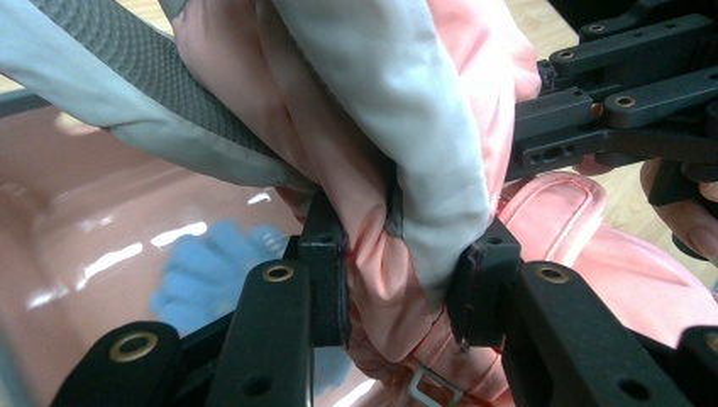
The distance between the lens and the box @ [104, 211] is 24.3 centimetres.
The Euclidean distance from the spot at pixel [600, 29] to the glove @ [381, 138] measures 12.4 centimetres.
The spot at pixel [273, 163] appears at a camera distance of 9.1 centimetres.
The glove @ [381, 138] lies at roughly 6.7 centimetres from the camera.
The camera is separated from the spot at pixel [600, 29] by 13.7 centimetres.
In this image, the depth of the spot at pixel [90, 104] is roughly 7.2 centimetres.
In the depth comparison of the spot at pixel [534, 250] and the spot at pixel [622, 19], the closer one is the spot at pixel [534, 250].
